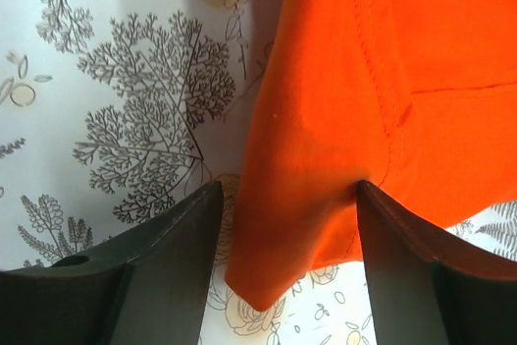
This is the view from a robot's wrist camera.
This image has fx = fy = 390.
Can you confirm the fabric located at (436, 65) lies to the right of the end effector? yes
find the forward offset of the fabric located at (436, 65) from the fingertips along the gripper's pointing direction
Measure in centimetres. 9.5 cm
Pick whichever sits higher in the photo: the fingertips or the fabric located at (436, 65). the fabric located at (436, 65)
